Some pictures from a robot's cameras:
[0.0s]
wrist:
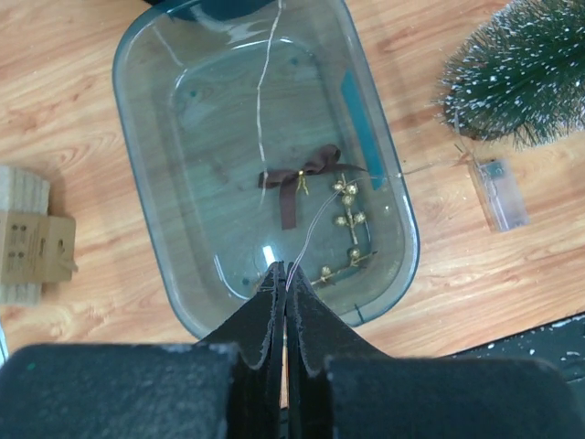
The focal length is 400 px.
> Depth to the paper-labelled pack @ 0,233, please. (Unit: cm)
Close to 41cm.
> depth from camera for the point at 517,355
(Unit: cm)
About 43cm from the camera.
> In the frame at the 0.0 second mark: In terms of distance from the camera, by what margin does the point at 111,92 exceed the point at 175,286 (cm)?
Close to 10cm.
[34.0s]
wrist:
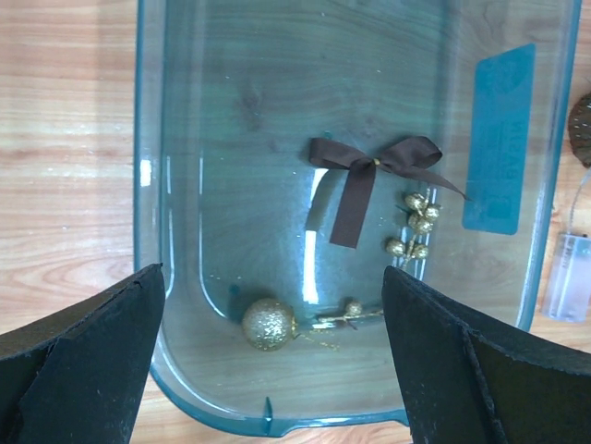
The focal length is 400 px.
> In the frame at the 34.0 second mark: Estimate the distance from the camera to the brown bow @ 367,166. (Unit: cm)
Estimated at 29cm.
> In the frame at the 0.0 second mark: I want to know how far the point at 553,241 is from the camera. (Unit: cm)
I'd estimate 44cm.
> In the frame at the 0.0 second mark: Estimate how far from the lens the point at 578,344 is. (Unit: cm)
I'd estimate 43cm.
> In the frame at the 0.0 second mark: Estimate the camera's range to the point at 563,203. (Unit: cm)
Around 44cm.
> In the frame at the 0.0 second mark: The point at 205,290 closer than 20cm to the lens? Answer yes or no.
No
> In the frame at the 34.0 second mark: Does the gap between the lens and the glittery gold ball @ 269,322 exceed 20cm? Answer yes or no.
Yes
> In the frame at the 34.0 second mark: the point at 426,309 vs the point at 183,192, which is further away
Farther: the point at 183,192
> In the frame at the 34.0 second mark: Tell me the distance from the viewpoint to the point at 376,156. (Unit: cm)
That's 30cm.
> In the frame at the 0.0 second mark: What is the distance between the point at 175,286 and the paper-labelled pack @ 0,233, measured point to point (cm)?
They're about 20cm apart.
